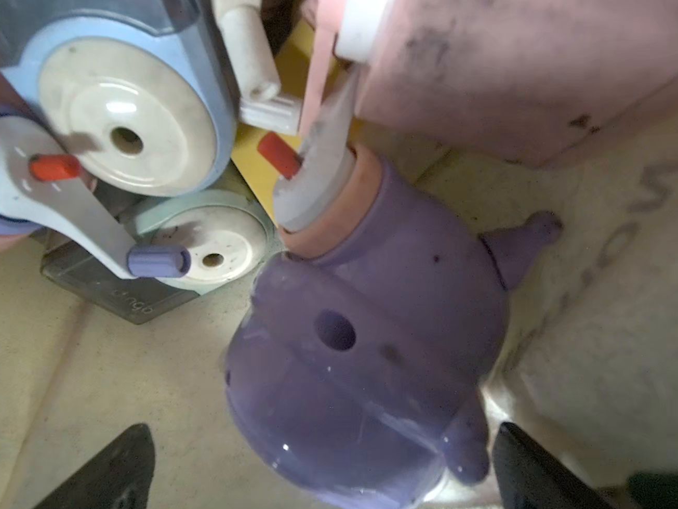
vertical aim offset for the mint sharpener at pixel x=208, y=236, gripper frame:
3.0 cm up
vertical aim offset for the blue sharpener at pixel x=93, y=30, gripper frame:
9.5 cm up
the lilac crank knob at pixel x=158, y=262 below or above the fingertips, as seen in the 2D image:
above
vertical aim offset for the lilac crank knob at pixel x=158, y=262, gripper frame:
2.7 cm up
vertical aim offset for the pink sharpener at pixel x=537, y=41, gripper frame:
9.2 cm up
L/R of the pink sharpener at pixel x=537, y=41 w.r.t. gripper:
right
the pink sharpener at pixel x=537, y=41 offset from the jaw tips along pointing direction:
1.1 cm
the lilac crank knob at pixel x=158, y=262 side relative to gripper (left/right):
left
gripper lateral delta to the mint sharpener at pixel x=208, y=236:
5.0 cm to the left
